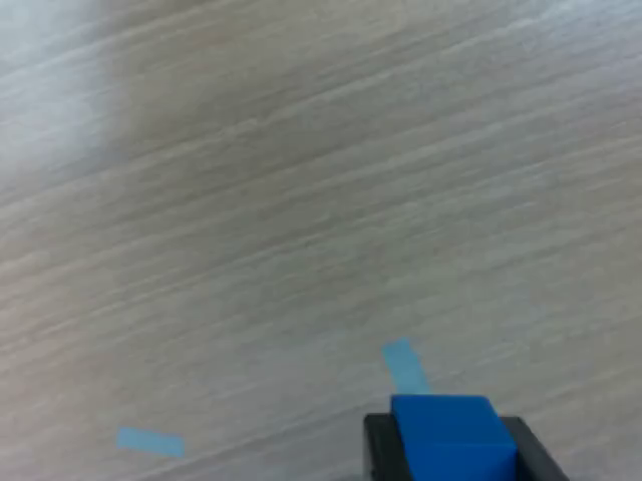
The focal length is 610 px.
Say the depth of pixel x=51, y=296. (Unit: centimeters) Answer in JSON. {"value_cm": 20.5}
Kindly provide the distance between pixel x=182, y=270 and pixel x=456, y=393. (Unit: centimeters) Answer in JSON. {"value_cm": 10.5}
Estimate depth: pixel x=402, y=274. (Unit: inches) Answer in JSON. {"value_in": 8.1}
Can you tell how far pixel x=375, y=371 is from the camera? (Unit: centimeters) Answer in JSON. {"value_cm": 21.4}
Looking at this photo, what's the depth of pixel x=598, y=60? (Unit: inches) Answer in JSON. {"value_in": 7.6}
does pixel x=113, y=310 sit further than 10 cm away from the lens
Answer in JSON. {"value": true}
